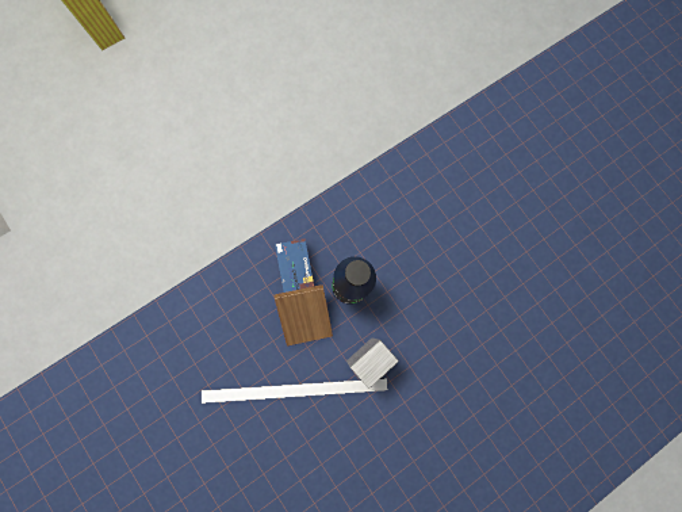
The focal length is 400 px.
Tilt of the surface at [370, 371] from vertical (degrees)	90 deg
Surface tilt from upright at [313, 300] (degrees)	54 deg
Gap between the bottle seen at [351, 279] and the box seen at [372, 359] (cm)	5.9 cm
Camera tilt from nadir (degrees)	10 deg
